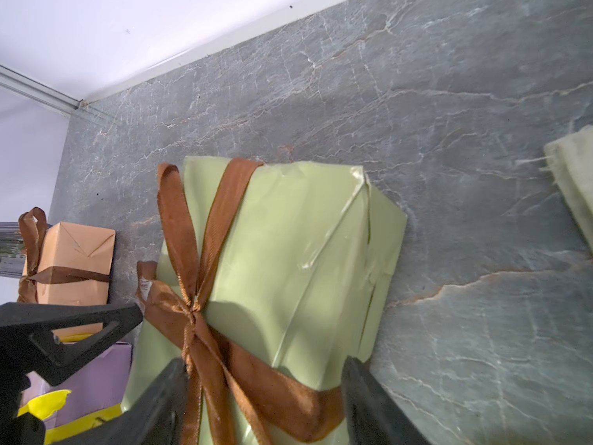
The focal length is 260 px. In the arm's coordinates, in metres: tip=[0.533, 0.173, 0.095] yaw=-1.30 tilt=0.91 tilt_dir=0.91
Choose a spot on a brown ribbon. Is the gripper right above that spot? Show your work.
Brown ribbon: pixel (272, 398)
Spot straight below the gripper: (281, 368)
Gap right in the picture ≈ -0.004 m
Gap up in the picture ≈ -0.011 m
Picture right, in the arm's axes = (cos(yaw), sin(yaw)) = (cos(-1.30), sin(-1.30)) = (0.267, -0.964)
Picture up, in the arm's axes = (-sin(yaw), cos(yaw)) = (0.964, 0.267)
Move = gap right · picture right + gap up · picture up = -0.004 · (0.267, -0.964) + (-0.011) · (0.964, 0.267) = (-0.012, 0.001) m
Target = tip + move = (0.533, 0.173) + (-0.012, 0.001) = (0.521, 0.174) m
Length of the move = √((-0.012)² + 0.001²) = 0.012 m
Lined up (within 0.02 m)? 0.012 < 0.02, so yes
